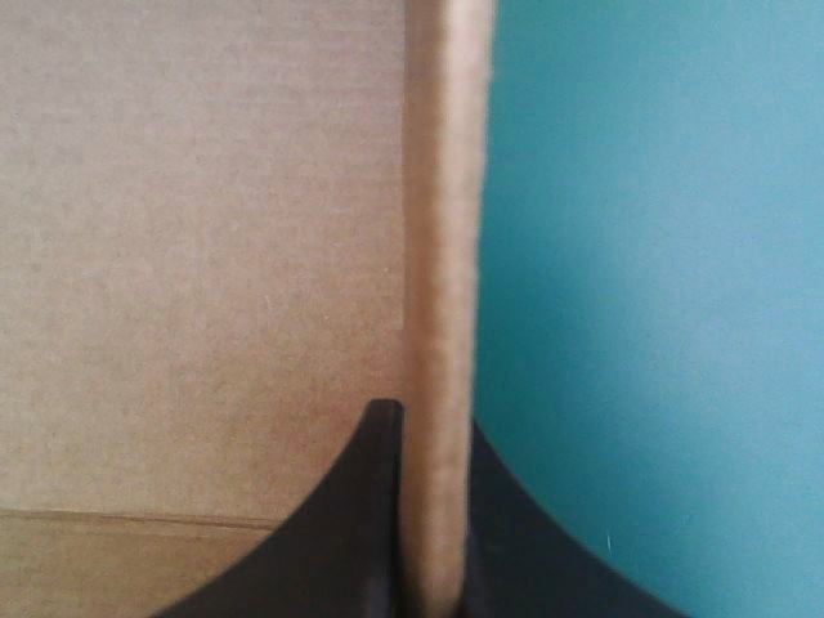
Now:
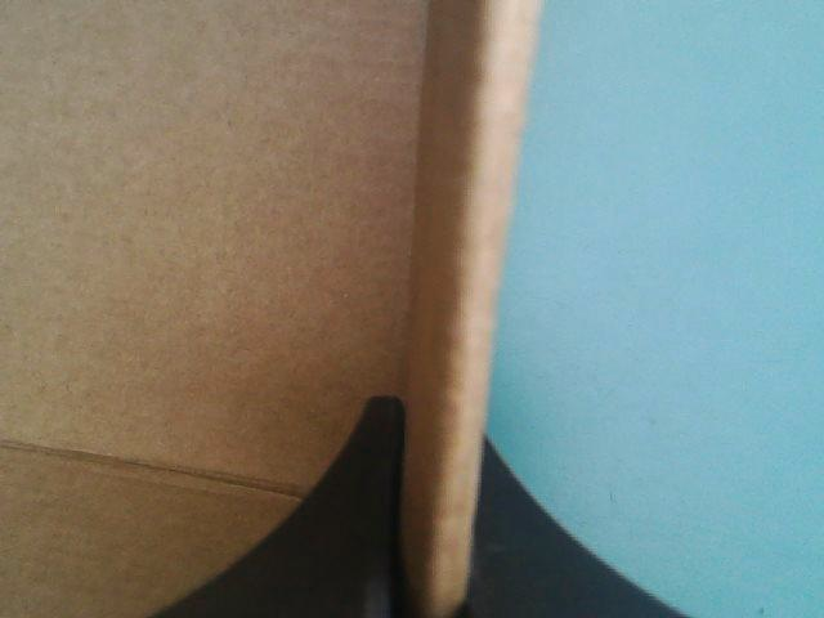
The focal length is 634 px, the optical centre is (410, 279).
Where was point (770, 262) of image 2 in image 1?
[790, 326]
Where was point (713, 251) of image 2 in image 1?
[728, 312]
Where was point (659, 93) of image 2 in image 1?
[680, 156]
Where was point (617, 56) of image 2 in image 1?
[639, 122]
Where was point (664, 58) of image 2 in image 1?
[687, 123]
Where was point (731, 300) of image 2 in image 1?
[745, 363]
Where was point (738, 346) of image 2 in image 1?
[749, 411]
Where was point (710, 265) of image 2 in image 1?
[723, 326]
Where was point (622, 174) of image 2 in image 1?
[637, 233]
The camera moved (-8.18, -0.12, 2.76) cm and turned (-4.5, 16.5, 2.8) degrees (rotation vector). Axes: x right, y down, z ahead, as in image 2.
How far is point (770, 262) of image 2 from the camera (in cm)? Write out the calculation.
Same point in image 1: (790, 326)
Lens distortion: small
Without the rotation = (790, 326) rotated by (4.5, -16.5, -2.8) degrees = (573, 261)
Parallax in x = 573 − 770 = -197 px
Pixels from centre = 573 − 410 = 163 px
Depth = (focal length × move right − pixels from centre × move ahead) / parallax = (634 × (-8.18) − 163 × 2.76) / (-197) = (-5186.12 − 449.88) / (-197) = -5636 / (-197) = 28.6 cm
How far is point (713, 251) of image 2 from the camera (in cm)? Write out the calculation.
Same point in image 1: (728, 312)
Lens distortion: small
Without the rotation = (728, 312) rotated by (4.5, -16.5, -2.8) degrees = (523, 251)
Parallax in x = 523 − 713 = -190 px
Pixels from centre = 523 − 410 = 113 px
Depth = (focal length × move right − pixels from centre × move ahead) / parallax = (634 × (-8.18) − 113 × 2.76) / (-190) = (-5186.12 − 311.88) / (-190) = -5498 / (-190) = 28.9 cm
